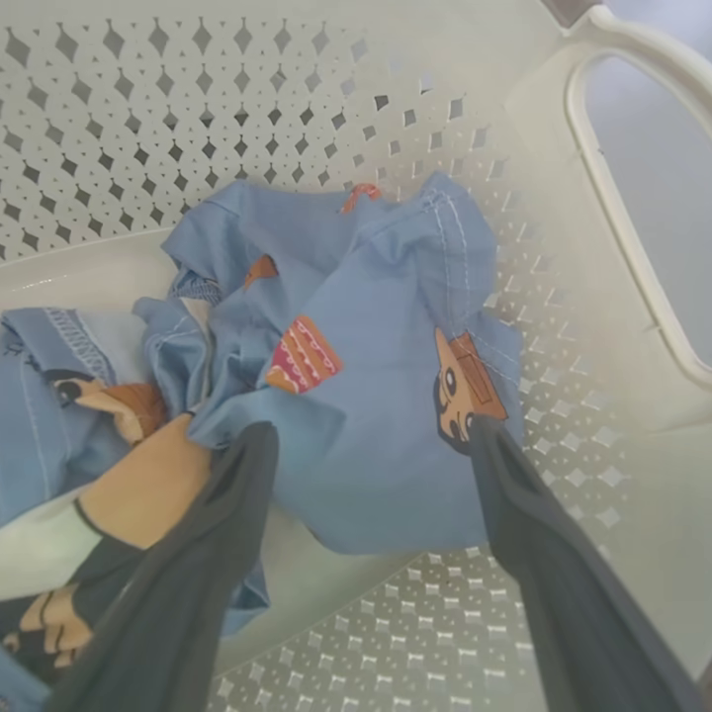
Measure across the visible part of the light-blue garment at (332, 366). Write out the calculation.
Actual span: about 12.4 cm
Edges: (155, 373), (517, 360)
Span in the image = sqrt((517 - 155)^2 + (373 - 360)^2) = 362 px
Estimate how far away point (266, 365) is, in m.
0.131
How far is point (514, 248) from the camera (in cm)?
17.0
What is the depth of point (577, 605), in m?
0.063
